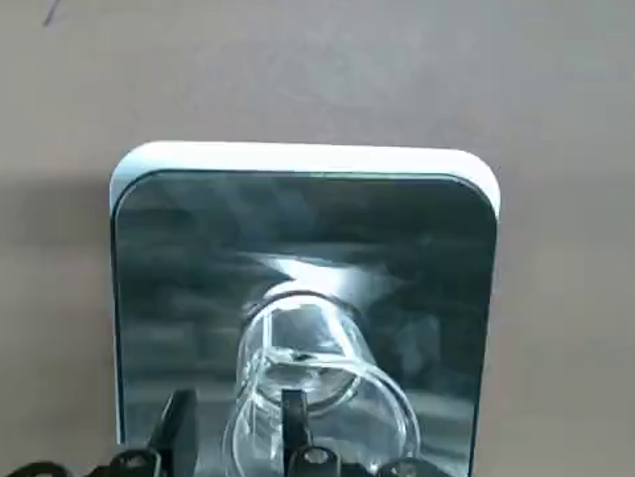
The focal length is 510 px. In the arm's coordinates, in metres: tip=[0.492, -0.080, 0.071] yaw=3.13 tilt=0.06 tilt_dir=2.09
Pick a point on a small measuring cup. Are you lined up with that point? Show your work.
Small measuring cup: pixel (309, 375)
Going straight down, the gripper lands at: (242, 398)
Offset right in the picture ~ 0.022 m
Offset up in the picture ~ 0.005 m
Picture right, in the arm's axes = (cos(yaw), sin(yaw)) = (cos(3.13), sin(3.13)) = (-1.000, 0.012)
Picture up, in the arm's axes = (-sin(yaw), cos(yaw)) = (-0.012, -1.000)
Move = offset right * picture right + offset up * picture up = 0.022 * (-1.000, 0.012) + 0.005 * (-0.012, -1.000) = (-0.022, -0.005) m
Target = tip + move = (0.492, -0.080) + (-0.022, -0.005) = (0.470, -0.085) m
Distance to move = sqrt((-0.022)**2 + (-0.005)**2) = 0.023 m
Lined up (within 0.02 m)? 0.023 >= 0.02, so no
